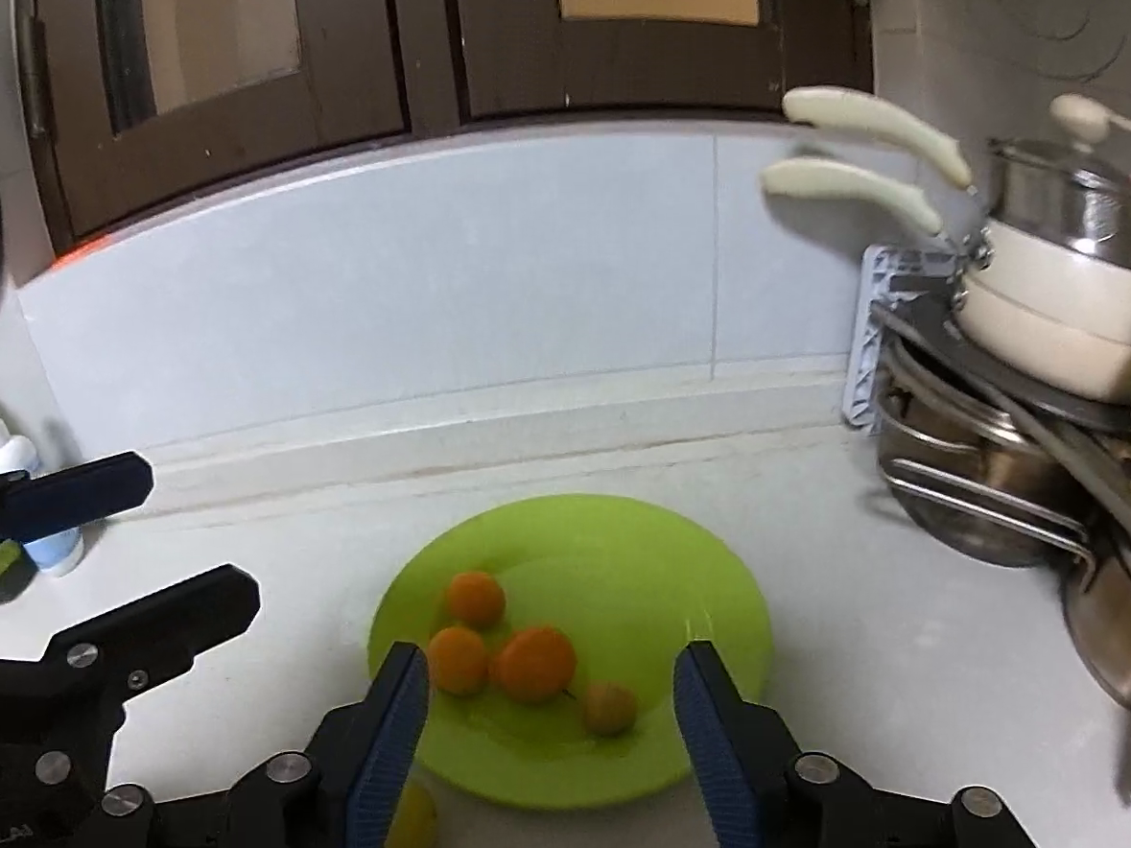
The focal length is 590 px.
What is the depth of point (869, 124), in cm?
27.8
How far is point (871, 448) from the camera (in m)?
0.459
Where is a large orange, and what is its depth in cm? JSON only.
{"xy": [534, 664], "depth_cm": 28.0}
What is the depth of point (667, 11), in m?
0.353
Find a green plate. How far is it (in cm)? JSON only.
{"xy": [625, 577], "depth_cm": 36.3}
